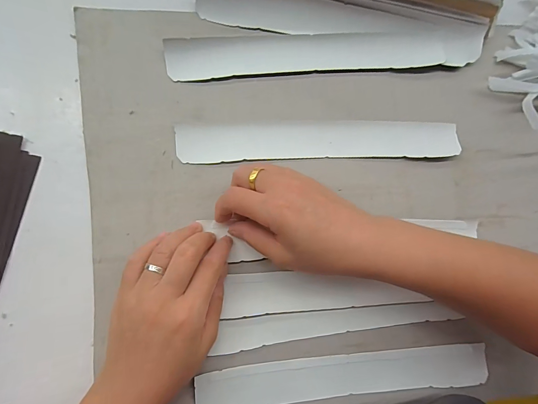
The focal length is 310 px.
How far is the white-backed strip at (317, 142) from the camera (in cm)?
28.4
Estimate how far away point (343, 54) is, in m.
0.280
